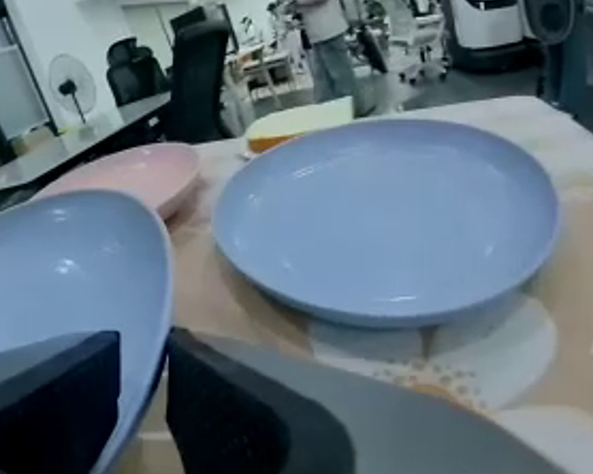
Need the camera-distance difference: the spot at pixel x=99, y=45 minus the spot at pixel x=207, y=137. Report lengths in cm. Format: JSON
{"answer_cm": 262.2}

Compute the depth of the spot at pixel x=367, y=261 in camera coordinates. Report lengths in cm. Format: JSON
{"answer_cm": 23.7}

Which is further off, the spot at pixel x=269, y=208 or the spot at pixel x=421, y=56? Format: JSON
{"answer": "spot at pixel x=421, y=56"}

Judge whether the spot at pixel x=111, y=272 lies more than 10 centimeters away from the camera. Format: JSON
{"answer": true}

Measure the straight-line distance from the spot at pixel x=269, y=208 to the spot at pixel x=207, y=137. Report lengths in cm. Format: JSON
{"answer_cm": 101.5}

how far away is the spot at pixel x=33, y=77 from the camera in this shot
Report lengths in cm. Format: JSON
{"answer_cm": 300.5}

